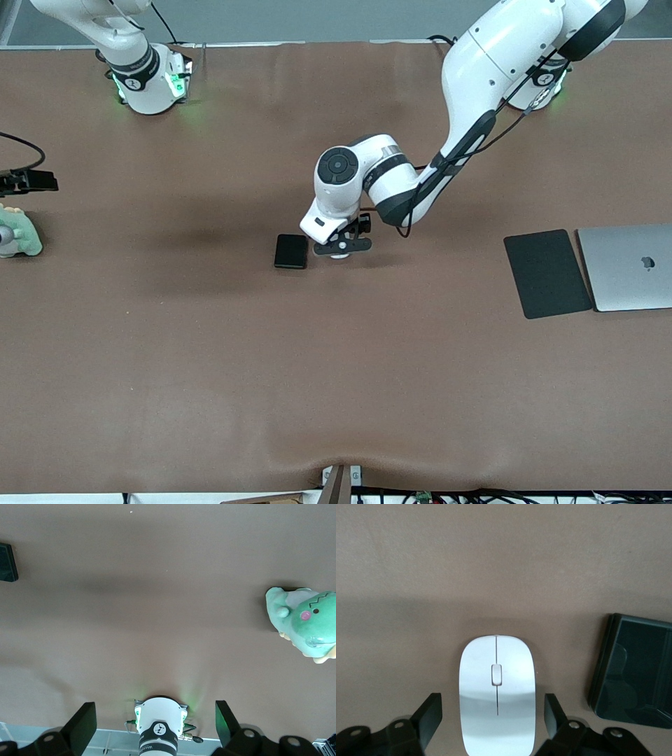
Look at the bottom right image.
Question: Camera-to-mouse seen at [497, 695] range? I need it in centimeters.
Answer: About 15 cm from the camera.

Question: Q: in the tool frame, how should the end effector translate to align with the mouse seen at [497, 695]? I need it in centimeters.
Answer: Slide 0 cm to the right and 2 cm up.

